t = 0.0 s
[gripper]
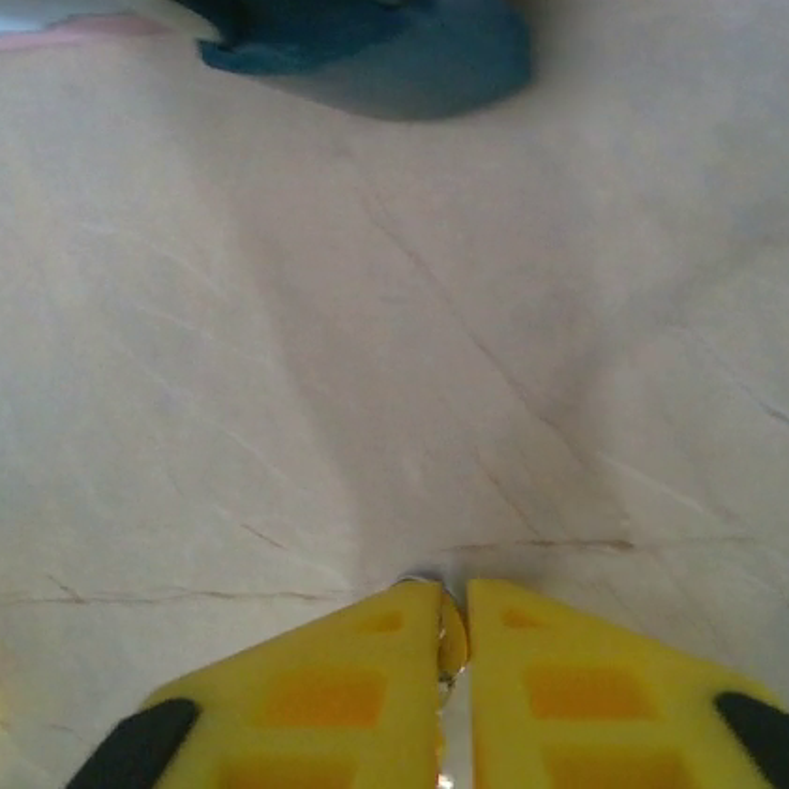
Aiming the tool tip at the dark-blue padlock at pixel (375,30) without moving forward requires 1 centimeter left and 7 centimeters up.
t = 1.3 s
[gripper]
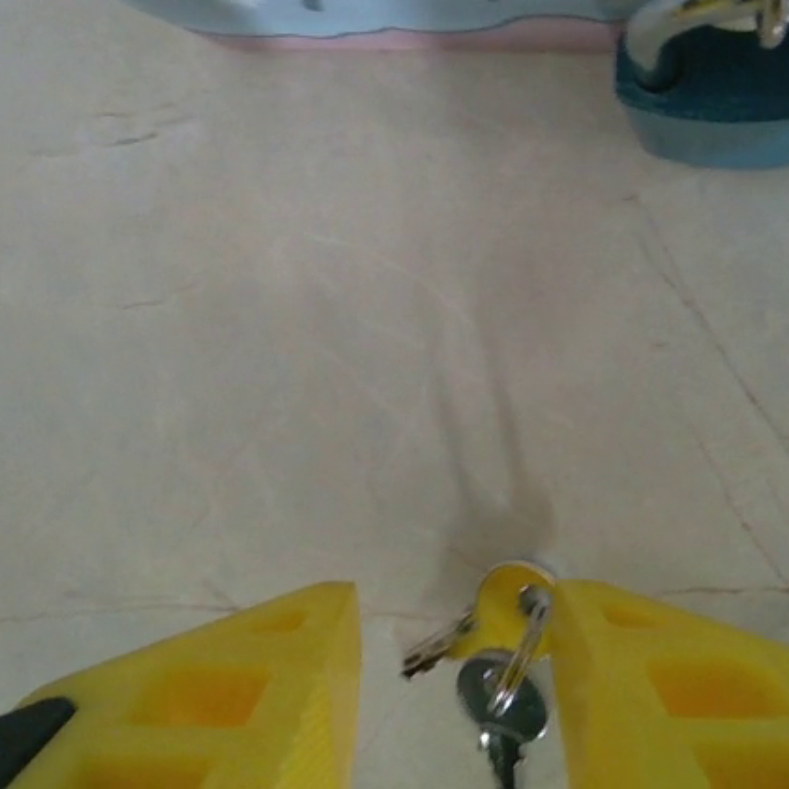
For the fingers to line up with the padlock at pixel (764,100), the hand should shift 3 centimeters right.
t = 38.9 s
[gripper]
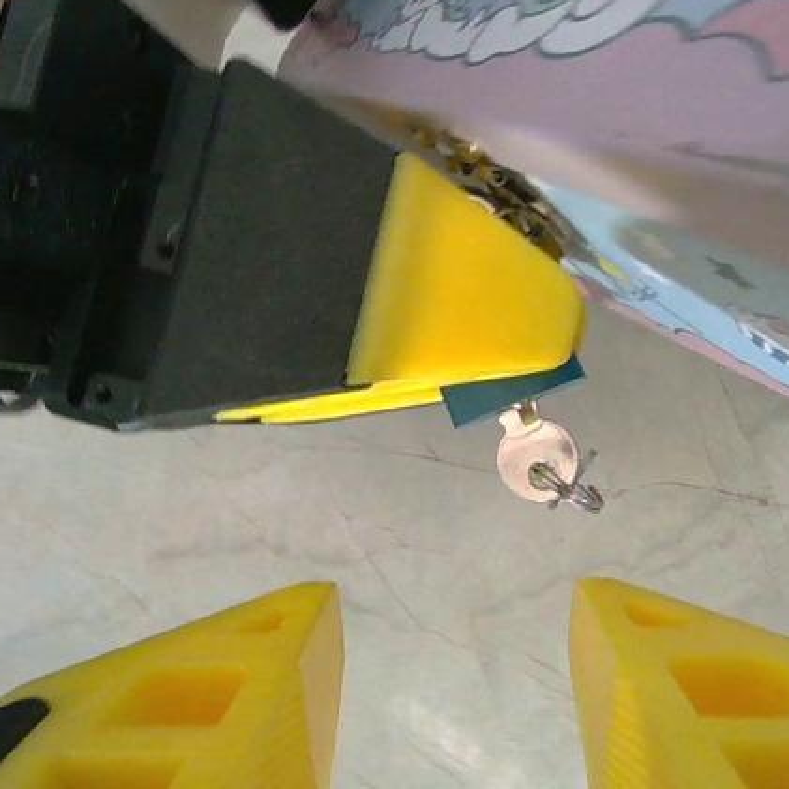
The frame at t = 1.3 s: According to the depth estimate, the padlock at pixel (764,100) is 7 centimeters from the camera.
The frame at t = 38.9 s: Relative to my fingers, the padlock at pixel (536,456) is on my right.
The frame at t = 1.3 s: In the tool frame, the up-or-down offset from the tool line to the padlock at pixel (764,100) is 6 centimeters up.
